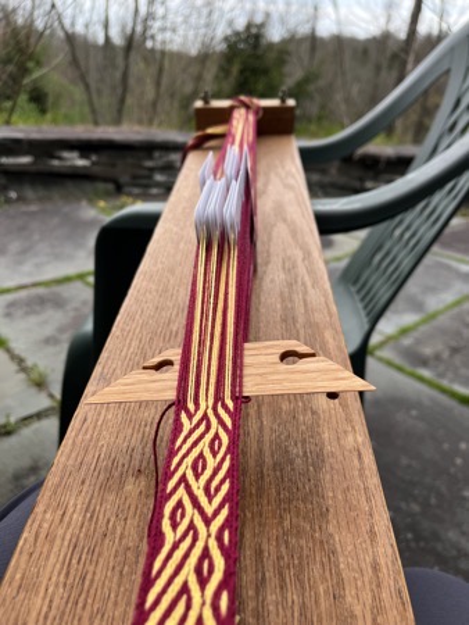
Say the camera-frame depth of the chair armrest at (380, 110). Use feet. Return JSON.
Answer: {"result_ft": 5.6}
